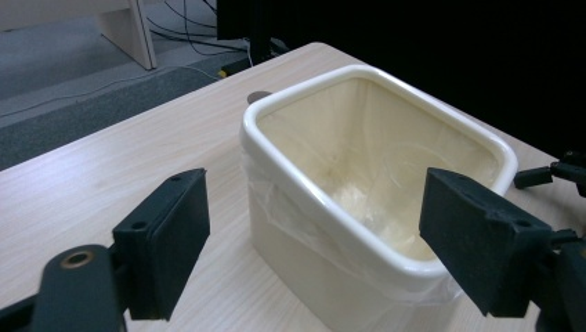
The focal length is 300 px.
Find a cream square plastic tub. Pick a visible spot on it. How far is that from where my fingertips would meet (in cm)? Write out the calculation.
Where the fingertips would meet: at (318, 186), depth ≈ 11.4 cm
Cream square plastic tub: at (347, 134), depth ≈ 32.3 cm
Ahead = object depth - fingertip depth = 32.3 - 11.4 = 20.9 cm
Right of the fingertips ≈ 4.9 cm
Down from the fingertips ≈ -4.1 cm
Total distance = sqrt(ahead^2 + right^2 + down^2) = sqrt(20.9^2 + 4.9^2 + (-4.1)^2) = 21.9 cm
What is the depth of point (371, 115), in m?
0.298
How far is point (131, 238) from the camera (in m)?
0.063
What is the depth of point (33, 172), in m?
0.330
